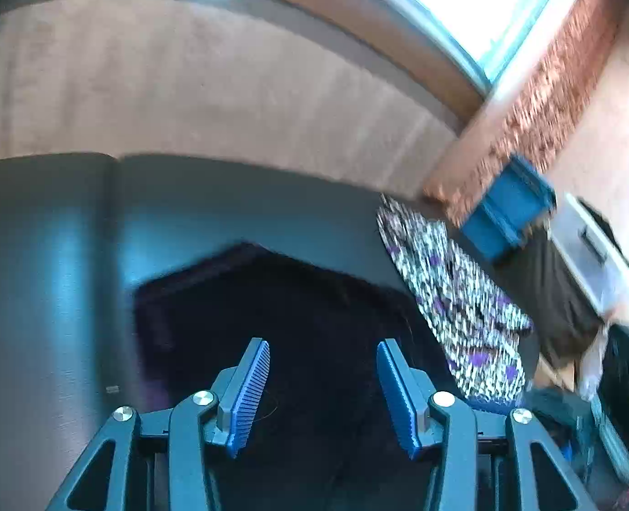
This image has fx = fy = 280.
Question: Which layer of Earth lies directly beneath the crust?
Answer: The mantle

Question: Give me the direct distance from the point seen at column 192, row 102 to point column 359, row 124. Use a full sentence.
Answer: Point column 359, row 124 lies at a distance from the point seen at column 192, row 102 of about 0.494 m.

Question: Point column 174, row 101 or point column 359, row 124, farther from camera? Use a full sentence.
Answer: In this photo, of point column 174, row 101 and point column 359, row 124, the more distant one is point column 359, row 124.

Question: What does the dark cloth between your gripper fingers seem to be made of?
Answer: It seems to be made of a soft, velvety fabric.

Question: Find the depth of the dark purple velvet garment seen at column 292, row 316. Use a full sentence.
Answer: Along the camera's viewing axis, the dark purple velvet garment seen at column 292, row 316 is 0.284 m out.

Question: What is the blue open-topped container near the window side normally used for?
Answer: Holding or storing things

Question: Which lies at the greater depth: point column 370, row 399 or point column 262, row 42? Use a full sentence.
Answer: Of point column 370, row 399 and point column 262, row 42, the one with the larger depth is point column 262, row 42.

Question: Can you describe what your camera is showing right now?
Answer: My two blue-padded gripper fingers are over a dark velvety cloth on a smooth dark padded surface, with a speckled black, white and purple cloth beside it and a blue container and other items to the right.

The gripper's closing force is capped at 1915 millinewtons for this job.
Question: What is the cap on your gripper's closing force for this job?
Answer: 1915 millinewtons

